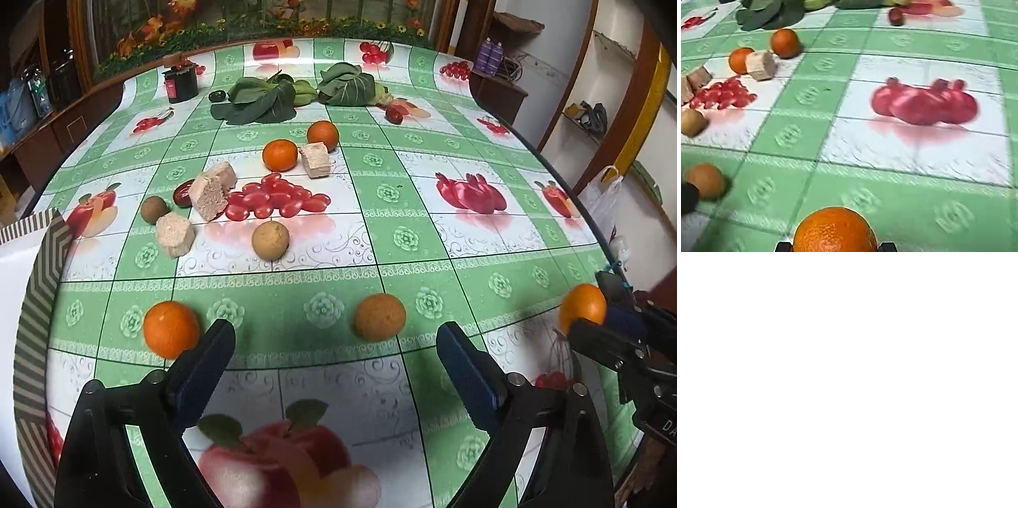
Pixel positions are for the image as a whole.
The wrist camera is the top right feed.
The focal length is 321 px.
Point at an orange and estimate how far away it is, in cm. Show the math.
Location: (835, 249)
Edges: (793, 251), (877, 251)
Apparent span = 877 - 793 = 84 px
Real span: about 3.1 cm
Distance from the camera = focal length * real span / apparent span = 321 * 3.1 / 84 = 11.8 cm
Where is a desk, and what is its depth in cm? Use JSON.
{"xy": [932, 188], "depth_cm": 19.7}
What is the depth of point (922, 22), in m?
0.34
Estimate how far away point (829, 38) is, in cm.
34.0
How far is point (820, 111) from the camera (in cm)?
26.2
